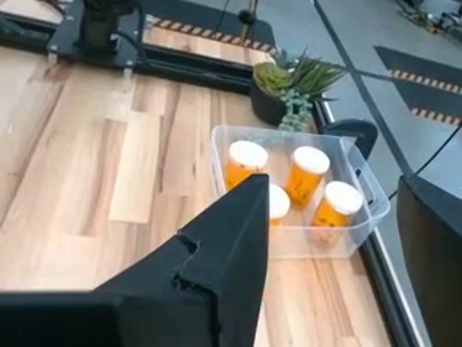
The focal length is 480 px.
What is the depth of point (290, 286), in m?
0.505
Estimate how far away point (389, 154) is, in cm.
252.7
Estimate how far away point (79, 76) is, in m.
0.684
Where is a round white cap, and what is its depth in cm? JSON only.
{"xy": [247, 153], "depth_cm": 55.1}
